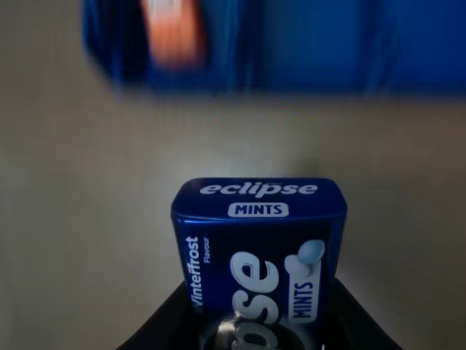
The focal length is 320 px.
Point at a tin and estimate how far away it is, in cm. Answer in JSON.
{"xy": [261, 245], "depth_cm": 6.4}
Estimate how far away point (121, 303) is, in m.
0.279
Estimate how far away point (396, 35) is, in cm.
25.2
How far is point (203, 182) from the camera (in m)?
0.073
